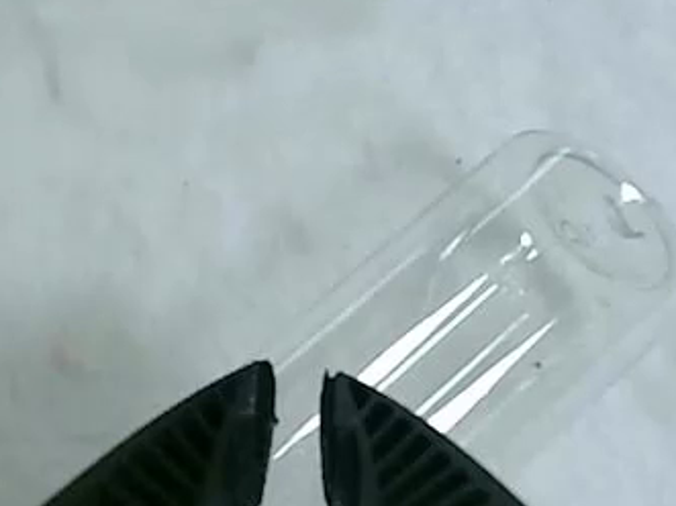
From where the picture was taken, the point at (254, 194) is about 0.177 m away.
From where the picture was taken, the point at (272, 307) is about 0.173 m away.
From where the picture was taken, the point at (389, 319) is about 0.176 m away.
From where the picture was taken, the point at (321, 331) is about 0.173 m away.
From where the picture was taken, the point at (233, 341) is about 0.171 m away.
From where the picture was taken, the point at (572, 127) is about 0.189 m away.
